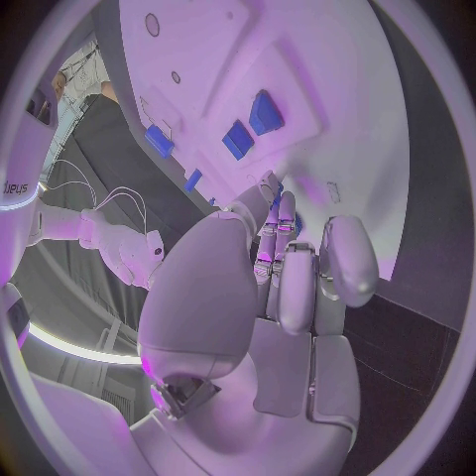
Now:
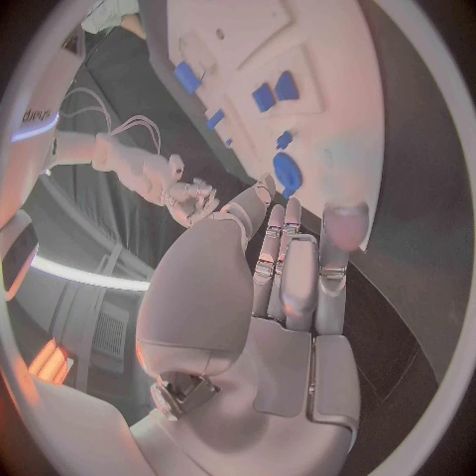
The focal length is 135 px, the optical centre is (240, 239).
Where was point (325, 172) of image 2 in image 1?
[331, 209]
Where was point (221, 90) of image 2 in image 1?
[193, 147]
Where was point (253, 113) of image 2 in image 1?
[231, 163]
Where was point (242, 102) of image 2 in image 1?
[216, 155]
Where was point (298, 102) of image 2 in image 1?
[284, 130]
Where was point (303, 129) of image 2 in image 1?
[296, 164]
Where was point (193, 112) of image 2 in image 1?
[175, 177]
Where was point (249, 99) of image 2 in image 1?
[223, 148]
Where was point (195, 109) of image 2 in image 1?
[176, 172]
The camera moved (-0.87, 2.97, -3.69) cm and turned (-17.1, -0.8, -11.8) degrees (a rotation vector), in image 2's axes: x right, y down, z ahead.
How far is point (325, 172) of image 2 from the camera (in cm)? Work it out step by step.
Same point in image 1: (331, 209)
Lens distortion: too large to triangulate
Estimated depth: about 13.9 cm
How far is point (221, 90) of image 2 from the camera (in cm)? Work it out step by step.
Same point in image 1: (193, 147)
Lens distortion: too large to triangulate
Estimated depth: about 19.0 cm
